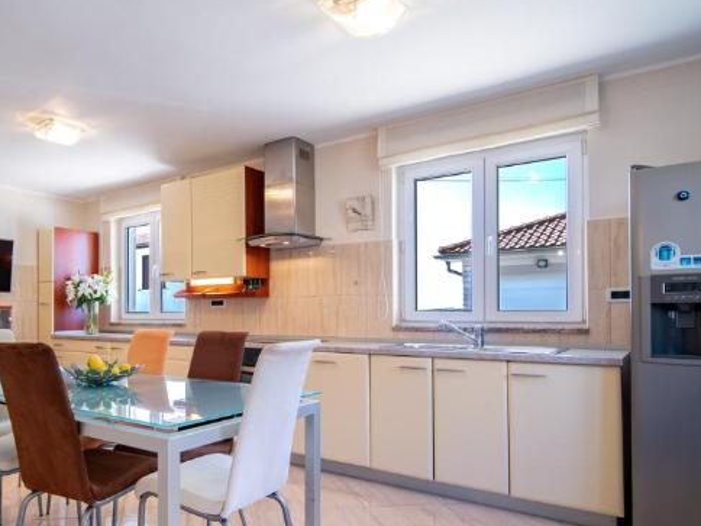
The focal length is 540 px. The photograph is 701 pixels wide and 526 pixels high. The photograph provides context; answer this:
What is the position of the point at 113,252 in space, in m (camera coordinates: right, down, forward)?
(-2.55, -0.11, 5.43)

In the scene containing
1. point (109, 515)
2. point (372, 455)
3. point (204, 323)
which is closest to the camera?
point (109, 515)

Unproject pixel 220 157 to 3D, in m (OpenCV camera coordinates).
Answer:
(-1.11, -0.86, 4.45)

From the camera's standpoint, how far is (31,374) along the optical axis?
150 cm

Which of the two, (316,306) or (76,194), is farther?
(76,194)

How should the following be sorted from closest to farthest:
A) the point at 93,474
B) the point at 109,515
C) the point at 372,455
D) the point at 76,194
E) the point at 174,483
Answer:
the point at 174,483
the point at 93,474
the point at 109,515
the point at 372,455
the point at 76,194

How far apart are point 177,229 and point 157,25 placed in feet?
7.14

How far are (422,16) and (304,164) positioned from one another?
1.68 meters

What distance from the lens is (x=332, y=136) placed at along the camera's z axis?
13.4 ft

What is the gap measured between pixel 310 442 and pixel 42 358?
3.51 ft

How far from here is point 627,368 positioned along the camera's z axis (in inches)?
109

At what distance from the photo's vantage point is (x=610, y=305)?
10.4 ft

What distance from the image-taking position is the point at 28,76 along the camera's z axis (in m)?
2.78

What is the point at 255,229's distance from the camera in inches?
162

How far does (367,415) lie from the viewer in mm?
3231

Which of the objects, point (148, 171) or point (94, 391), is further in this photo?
point (148, 171)

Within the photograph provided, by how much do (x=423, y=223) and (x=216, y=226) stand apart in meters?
1.56

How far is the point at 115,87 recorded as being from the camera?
9.88 feet

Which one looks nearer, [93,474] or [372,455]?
[93,474]

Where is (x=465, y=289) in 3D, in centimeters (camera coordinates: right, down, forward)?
(68, 19, 362)

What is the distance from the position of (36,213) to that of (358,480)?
4.29 metres

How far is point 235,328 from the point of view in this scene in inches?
173

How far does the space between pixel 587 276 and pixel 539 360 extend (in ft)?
2.26
